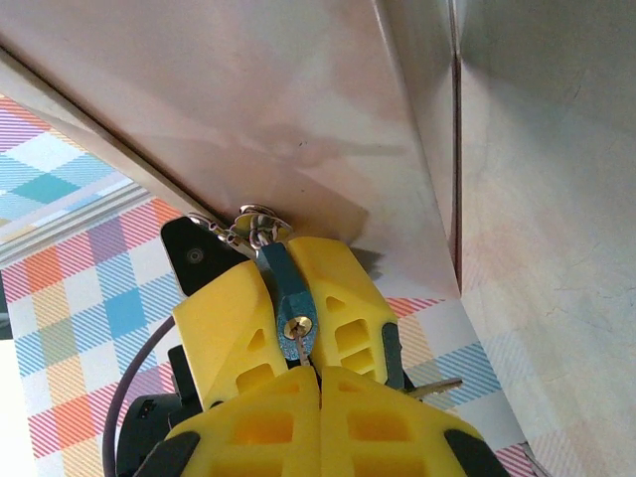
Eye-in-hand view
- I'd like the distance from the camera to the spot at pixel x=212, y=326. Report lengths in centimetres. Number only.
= 10.5
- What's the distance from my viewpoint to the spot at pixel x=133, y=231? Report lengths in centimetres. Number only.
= 87.3
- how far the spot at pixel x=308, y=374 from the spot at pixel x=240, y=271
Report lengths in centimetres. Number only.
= 3.4
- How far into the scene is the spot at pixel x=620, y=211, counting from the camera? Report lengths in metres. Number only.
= 0.175
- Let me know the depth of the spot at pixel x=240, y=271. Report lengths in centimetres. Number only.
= 10.4
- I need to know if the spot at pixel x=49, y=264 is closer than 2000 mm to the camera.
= yes
